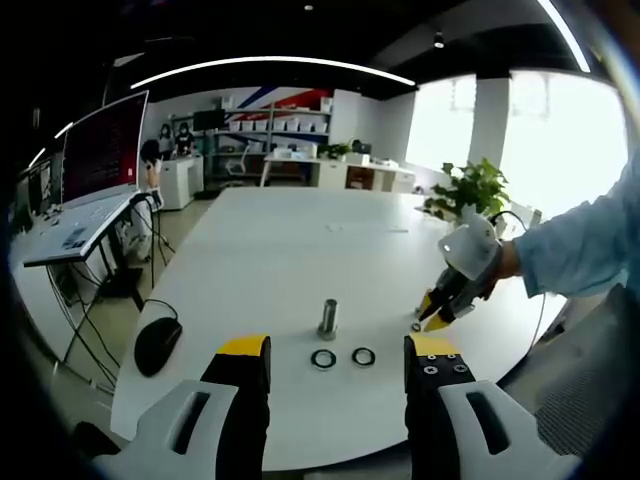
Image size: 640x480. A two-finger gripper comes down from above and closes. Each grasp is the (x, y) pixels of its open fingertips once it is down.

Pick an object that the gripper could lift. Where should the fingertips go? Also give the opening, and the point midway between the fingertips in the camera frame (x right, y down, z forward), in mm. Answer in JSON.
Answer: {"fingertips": [[318, 321], [339, 313]], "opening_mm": 38, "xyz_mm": [-7, 107, 293]}

